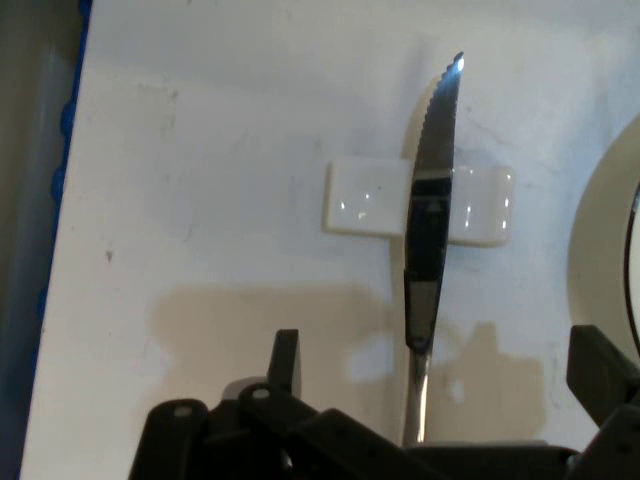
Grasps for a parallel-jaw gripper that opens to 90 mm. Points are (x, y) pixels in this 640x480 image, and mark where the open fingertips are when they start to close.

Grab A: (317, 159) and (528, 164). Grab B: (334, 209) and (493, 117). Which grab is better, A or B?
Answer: A

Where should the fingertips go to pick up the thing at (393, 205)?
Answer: [[309, 190], [506, 274]]

